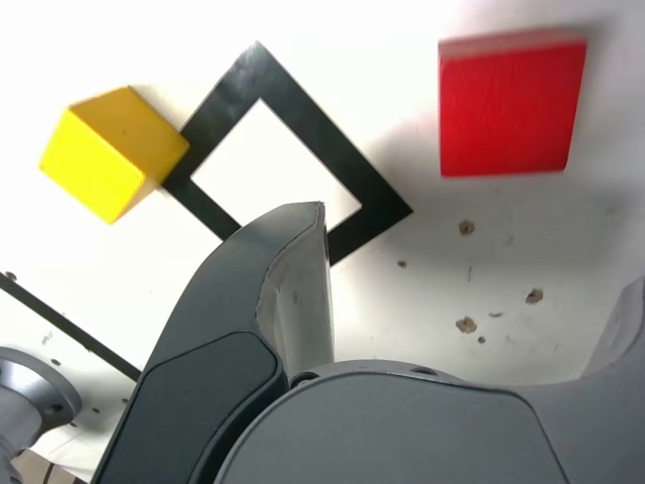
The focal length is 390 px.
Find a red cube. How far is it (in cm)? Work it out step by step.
Pixel: (512, 105)
Edge pixels: (438, 102), (577, 102)
Size in pixels = 577 - 438 = 139 px
Actual size ≈ 4.1 cm
Distance from the camera = focal length * actual size / size in pixels = 390 * 4.1 / 139 = 11.5 cm
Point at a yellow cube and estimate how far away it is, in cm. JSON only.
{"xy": [112, 151], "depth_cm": 16.2}
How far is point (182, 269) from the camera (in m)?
0.250
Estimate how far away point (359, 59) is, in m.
0.160
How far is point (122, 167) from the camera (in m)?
0.166
